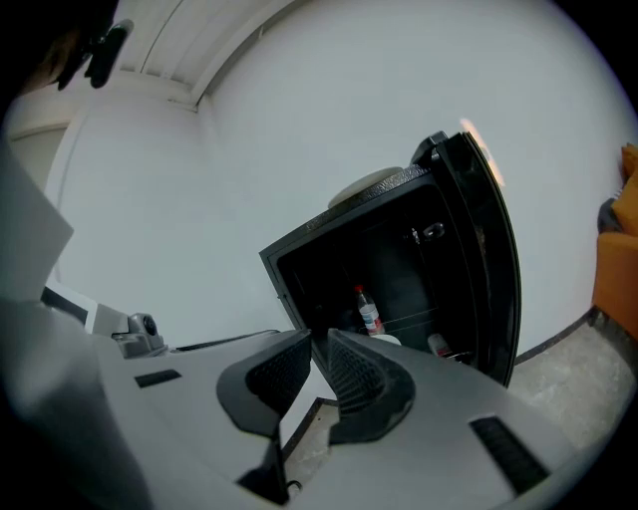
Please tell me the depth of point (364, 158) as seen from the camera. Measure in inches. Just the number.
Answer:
19.7
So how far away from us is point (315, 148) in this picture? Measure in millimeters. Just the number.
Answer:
567
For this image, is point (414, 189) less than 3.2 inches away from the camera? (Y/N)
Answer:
N
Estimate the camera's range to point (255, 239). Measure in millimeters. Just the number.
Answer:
789
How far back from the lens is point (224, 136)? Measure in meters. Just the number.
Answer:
0.771
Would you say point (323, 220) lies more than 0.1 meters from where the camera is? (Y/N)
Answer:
Y
